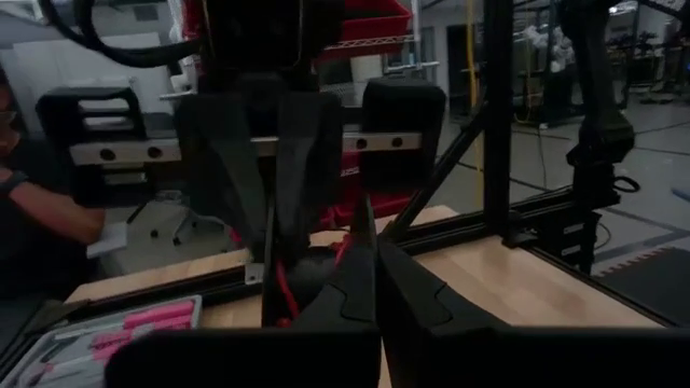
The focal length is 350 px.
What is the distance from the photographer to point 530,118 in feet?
15.838

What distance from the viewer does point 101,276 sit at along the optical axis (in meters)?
1.032

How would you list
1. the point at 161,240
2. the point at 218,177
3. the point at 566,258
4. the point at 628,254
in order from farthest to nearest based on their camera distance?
1. the point at 161,240
2. the point at 628,254
3. the point at 566,258
4. the point at 218,177

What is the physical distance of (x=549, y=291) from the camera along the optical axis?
1.506ft

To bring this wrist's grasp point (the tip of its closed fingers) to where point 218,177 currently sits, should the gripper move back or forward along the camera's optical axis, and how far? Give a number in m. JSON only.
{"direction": "forward", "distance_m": 0.042}

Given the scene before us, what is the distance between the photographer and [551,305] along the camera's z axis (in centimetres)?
43.3

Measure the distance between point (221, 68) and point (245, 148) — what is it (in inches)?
2.52

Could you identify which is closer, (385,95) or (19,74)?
(385,95)

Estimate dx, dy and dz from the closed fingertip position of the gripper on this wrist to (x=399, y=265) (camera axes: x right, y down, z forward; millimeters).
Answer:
(3, -2, -23)

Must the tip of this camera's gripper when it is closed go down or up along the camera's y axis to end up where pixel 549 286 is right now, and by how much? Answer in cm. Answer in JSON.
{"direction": "down", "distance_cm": 10.3}

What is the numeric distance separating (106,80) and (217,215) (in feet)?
15.465

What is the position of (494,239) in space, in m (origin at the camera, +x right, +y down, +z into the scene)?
(0.260, 0.076, 0.614)

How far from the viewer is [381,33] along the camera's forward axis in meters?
1.801

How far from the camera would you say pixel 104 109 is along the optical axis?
0.153 meters

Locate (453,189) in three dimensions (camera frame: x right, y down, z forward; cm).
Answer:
(96.2, -7.1, 316.6)

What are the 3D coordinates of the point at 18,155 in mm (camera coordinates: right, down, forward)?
(-964, -121, 1013)

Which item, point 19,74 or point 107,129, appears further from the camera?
point 19,74

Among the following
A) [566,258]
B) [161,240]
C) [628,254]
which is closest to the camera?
[566,258]

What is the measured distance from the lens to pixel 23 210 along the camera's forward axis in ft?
3.069

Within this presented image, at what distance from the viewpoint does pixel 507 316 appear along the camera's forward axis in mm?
424

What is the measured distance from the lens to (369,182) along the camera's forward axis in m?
0.201

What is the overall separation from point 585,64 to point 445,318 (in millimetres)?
770

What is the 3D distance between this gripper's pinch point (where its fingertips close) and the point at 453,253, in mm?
511

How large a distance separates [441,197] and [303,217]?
117.10 inches

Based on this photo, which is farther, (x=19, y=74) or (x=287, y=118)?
(x=19, y=74)

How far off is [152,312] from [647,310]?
0.630 meters

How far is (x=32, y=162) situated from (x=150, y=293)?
81.9 cm
